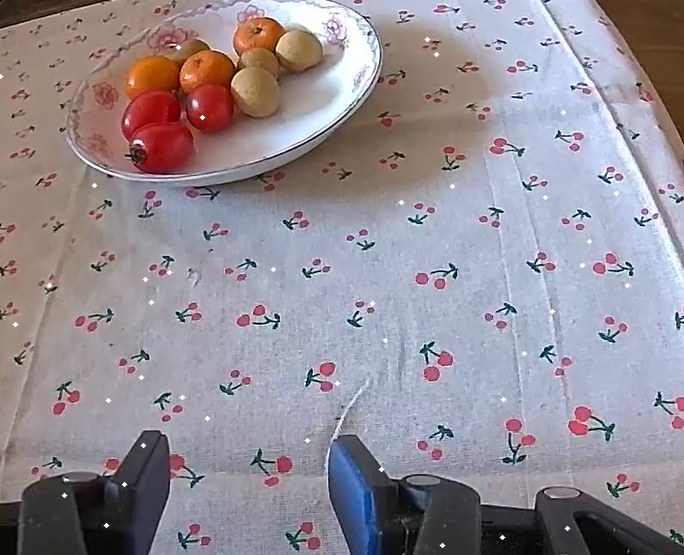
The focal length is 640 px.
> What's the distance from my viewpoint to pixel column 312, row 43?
37.3 centimetres
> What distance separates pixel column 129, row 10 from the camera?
49.6 centimetres
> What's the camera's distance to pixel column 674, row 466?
21.5 centimetres
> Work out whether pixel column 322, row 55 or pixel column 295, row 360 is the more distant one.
Pixel column 322, row 55
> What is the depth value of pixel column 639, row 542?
7.4 centimetres
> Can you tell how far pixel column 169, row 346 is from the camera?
28.0 centimetres
